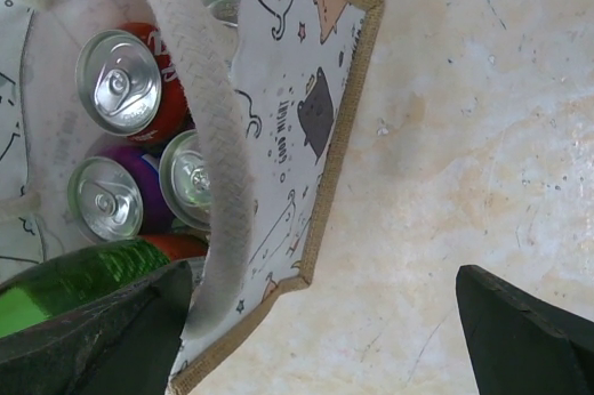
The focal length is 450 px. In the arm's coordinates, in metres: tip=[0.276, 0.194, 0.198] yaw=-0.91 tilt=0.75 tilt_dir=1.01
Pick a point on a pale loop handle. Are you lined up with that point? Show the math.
Pale loop handle: pixel (192, 33)
Spot straight below the gripper: (404, 198)
Error right in the image ≈ -0.016 m
Error up in the image ≈ 0.067 m
Image right, in the arm's axes = (cos(yaw), sin(yaw)) = (cos(-0.91), sin(-0.91)) = (0.614, -0.790)
Image up, in the arm's axes = (-sin(yaw), cos(yaw)) = (0.790, 0.614)
Move = error right × image right + error up × image up = -0.016 × (0.614, -0.790) + 0.067 × (0.790, 0.614) = (0.043, 0.054) m
Target = tip + move = (0.276, 0.194) + (0.043, 0.054) = (0.319, 0.248) m
Length of the move = √(0.043² + 0.054²) = 0.069 m
Lined up (within 0.02 m)? 0.069 ≥ 0.02, so no
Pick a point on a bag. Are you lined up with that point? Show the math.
Bag: pixel (273, 127)
Spot straight below the gripper: (404, 198)
Error right in the image ≈ -0.044 m
Error up in the image ≈ 0.048 m
Image right, in the arm's axes = (cos(yaw), sin(yaw)) = (cos(-0.91), sin(-0.91)) = (0.614, -0.790)
Image up, in the arm's axes = (-sin(yaw), cos(yaw)) = (0.790, 0.614)
Move = error right × image right + error up × image up = -0.044 × (0.614, -0.790) + 0.048 × (0.790, 0.614) = (0.011, 0.064) m
Target = tip + move = (0.276, 0.194) + (0.011, 0.064) = (0.287, 0.258) m
Length of the move = √(0.011² + 0.064²) = 0.065 m
Lined up (within 0.02 m)? 0.065 ≥ 0.02, so no
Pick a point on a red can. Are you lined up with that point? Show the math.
Red can: pixel (128, 85)
Spot straight below the gripper: (404, 198)
Error right in the image ≈ -0.128 m
Error up in the image ≈ 0.069 m
Image right, in the arm's axes = (cos(yaw), sin(yaw)) = (cos(-0.91), sin(-0.91)) = (0.614, -0.790)
Image up, in the arm's axes = (-sin(yaw), cos(yaw)) = (0.790, 0.614)
Move = error right × image right + error up × image up = -0.128 × (0.614, -0.790) + 0.069 × (0.790, 0.614) = (-0.024, 0.143) m
Target = tip + move = (0.276, 0.194) + (-0.024, 0.143) = (0.252, 0.337) m
Length of the move = √((-0.024)² + 0.143²) = 0.145 m
Lined up (within 0.02 m)? 0.145 ≥ 0.02, so no
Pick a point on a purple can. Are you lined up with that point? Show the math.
Purple can: pixel (115, 199)
Spot straight below the gripper: (404, 198)
Error right in the image ≈ -0.145 m
Error up in the image ≈ 0.008 m
Image right, in the arm's axes = (cos(yaw), sin(yaw)) = (cos(-0.91), sin(-0.91)) = (0.614, -0.790)
Image up, in the arm's axes = (-sin(yaw), cos(yaw)) = (0.790, 0.614)
Move = error right × image right + error up × image up = -0.145 × (0.614, -0.790) + 0.008 × (0.790, 0.614) = (-0.083, 0.119) m
Target = tip + move = (0.276, 0.194) + (-0.083, 0.119) = (0.193, 0.313) m
Length of the move = √((-0.083)² + 0.119²) = 0.145 m
Lined up (within 0.02 m)? 0.145 ≥ 0.02, so no
